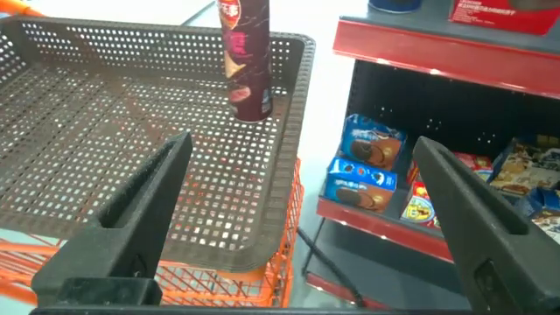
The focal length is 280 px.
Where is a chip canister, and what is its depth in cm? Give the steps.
Position in the image: (247, 60)
Edge pixels: (225, 61), (269, 59)
Span in the image = √((269 - 225)² + (61 - 59)²) = 44 px
Actual span ≈ 5.2 cm
Depth = focal length · actual span / span in the image = 280 · 5.2 / 44 = 33.1 cm
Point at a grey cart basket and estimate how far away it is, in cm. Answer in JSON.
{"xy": [87, 131], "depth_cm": 40.5}
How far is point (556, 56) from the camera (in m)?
0.28
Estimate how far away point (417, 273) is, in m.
0.95
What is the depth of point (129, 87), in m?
0.47
